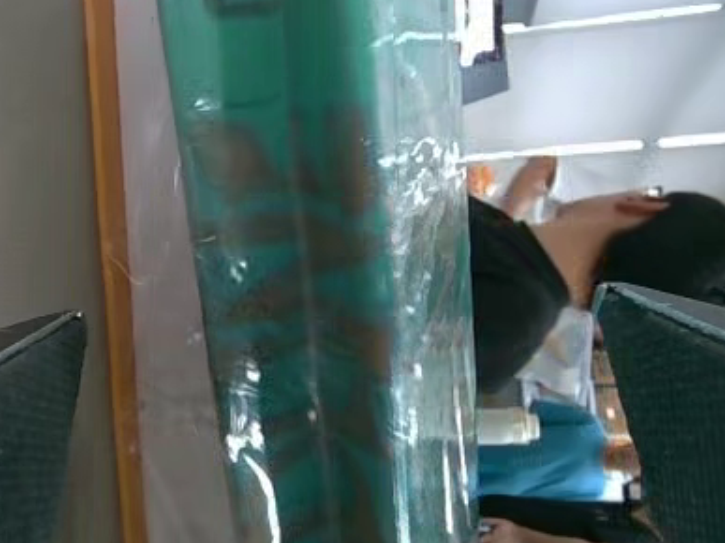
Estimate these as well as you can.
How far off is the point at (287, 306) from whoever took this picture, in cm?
7.8
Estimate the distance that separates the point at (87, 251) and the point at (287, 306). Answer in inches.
2.3
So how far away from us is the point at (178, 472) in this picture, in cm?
11.1
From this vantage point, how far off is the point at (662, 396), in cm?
9.2
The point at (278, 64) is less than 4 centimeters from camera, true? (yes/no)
No.
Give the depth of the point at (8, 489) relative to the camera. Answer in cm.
7.2
